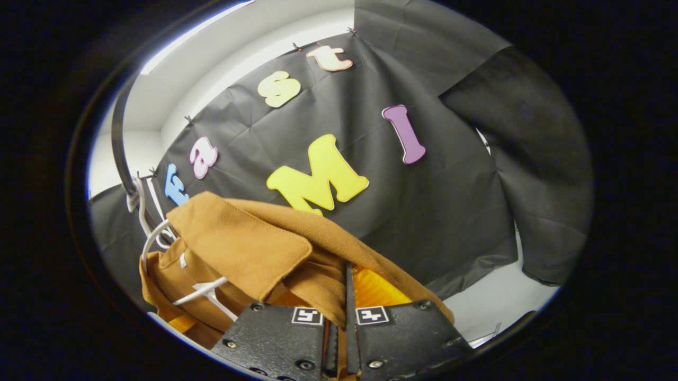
For this image, determine the depth of the spot at pixel (444, 129). Report lengths in inches.
27.4 inches.
The spot at pixel (408, 192) from the spot at pixel (375, 193), distance? Report lengths in inches.
6.6 inches.
More than 56 inches between the camera and the spot at pixel (375, 193)? (yes/no)
No.
the depth at the spot at pixel (404, 243)? Report lengths in inches.
31.0 inches.
What's the depth to the spot at pixel (408, 192)? Report lengths in inches.
29.6 inches.
